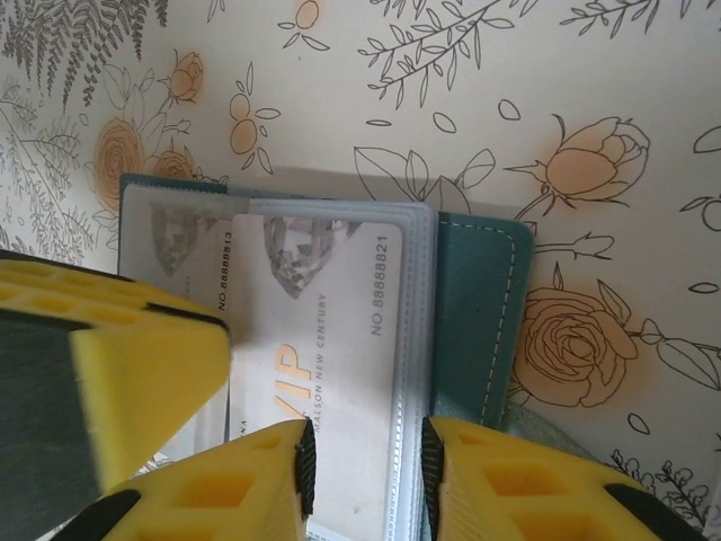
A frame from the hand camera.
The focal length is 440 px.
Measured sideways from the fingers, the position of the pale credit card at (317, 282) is 0.013m left.
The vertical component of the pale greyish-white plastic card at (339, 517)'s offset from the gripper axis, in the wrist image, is 0.041m down.
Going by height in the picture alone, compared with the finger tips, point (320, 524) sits lower.
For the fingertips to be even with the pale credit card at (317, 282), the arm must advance 0.036m.
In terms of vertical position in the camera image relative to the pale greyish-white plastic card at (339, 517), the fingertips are further up.
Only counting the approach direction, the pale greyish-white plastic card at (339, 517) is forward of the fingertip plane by 0.011m.
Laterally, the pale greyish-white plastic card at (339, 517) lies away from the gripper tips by 0.008m left.
